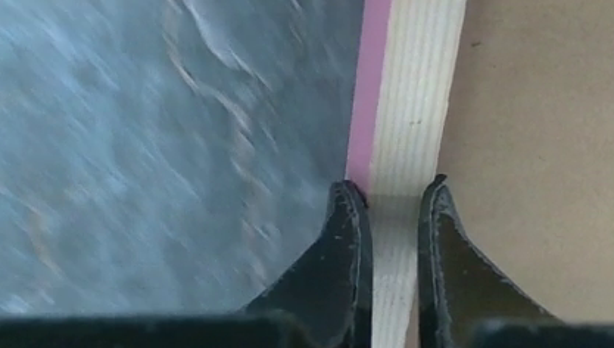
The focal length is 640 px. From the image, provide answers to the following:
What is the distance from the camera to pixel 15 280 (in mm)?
157

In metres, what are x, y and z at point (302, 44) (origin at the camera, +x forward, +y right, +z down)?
(0.138, -0.001, -0.028)

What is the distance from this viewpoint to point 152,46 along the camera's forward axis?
5.27 inches

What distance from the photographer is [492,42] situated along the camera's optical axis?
0.479 ft

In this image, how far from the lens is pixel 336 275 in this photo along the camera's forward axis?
9.2 cm

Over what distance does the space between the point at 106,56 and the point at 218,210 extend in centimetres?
4.4

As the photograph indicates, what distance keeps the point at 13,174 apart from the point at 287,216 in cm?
5.9

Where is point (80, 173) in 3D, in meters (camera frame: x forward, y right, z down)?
(0.146, -0.048, -0.001)

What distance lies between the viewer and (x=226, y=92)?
0.464 ft

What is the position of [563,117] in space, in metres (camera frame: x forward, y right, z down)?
(0.159, 0.067, -0.015)

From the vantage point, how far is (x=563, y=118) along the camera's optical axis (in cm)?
15.9

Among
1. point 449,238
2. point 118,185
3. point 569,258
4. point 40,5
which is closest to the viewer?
point 449,238

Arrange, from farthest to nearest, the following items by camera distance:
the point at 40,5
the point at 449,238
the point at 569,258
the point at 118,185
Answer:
the point at 569,258, the point at 118,185, the point at 40,5, the point at 449,238

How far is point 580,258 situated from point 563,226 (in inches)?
0.57

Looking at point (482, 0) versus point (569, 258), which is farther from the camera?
point (569, 258)

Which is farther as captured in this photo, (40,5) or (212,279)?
(212,279)

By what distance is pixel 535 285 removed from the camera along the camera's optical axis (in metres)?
0.184

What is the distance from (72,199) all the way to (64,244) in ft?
0.039

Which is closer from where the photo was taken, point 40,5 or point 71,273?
point 40,5

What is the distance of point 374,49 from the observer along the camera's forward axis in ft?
0.433

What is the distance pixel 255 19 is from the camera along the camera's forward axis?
0.134 metres

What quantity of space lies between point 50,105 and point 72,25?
1.8 cm

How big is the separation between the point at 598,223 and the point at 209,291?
0.109 metres
